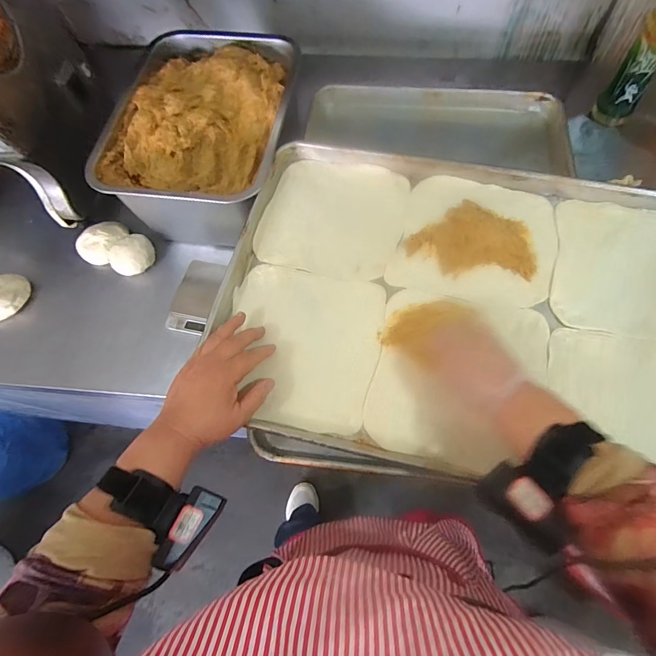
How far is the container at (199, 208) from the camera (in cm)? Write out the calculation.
Endpoints: (269, 34), (174, 242)
True span ~ 38.8 cm
Span in pixels = sqrt((269 - 174)**2 + (242 - 34)**2) = 229 px
Focal length ~ 370 px
Distance from the camera = focal length * true span / span in pixels = 370 * 38.8 / 229 = 62.7 cm
